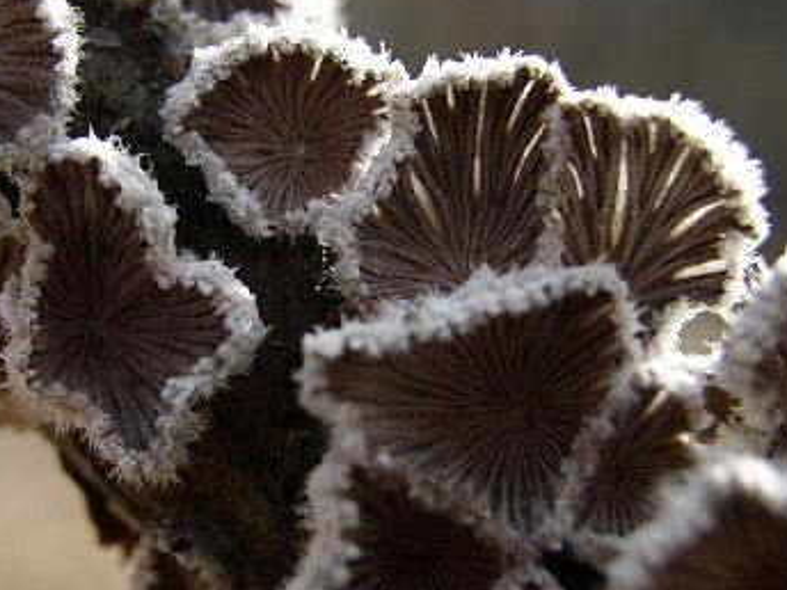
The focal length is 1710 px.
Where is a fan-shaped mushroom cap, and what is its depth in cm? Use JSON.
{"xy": [117, 312], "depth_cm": 9.0}
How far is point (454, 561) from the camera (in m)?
0.084
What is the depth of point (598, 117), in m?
0.088
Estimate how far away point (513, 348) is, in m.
0.082
